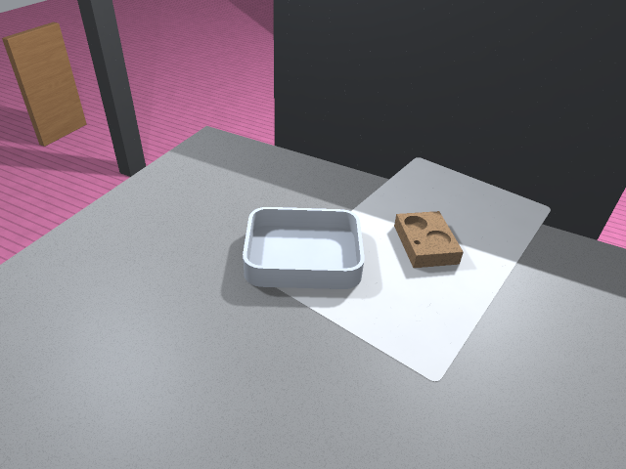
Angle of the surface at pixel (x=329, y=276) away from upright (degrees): 1 degree
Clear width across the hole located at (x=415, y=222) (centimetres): 4.1 cm
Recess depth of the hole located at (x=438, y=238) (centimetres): 0.6 cm
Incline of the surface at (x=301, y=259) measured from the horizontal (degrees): 0 degrees
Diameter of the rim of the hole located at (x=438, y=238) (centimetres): 4.1 cm
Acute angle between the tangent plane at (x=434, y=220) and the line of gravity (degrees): 90 degrees
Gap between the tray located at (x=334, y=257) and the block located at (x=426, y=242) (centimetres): 7.5 cm
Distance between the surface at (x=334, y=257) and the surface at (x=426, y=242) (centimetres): 15.8 cm
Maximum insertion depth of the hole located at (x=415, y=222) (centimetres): 1.2 cm
